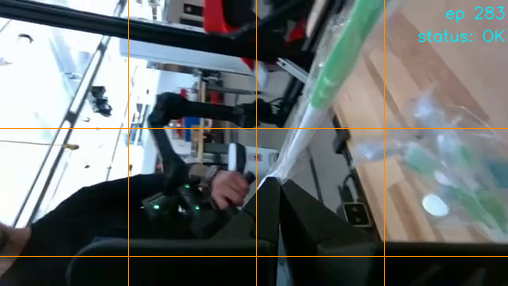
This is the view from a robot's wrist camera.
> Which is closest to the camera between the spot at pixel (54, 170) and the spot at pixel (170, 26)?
the spot at pixel (170, 26)
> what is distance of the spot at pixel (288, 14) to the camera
57.6cm
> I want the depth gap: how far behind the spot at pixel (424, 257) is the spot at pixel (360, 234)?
2.8cm
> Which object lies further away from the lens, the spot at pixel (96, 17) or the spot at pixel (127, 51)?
the spot at pixel (127, 51)
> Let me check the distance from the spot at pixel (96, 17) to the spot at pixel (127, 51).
418.2cm
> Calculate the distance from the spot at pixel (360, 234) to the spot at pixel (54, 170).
288.0cm
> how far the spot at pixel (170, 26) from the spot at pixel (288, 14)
27.5cm
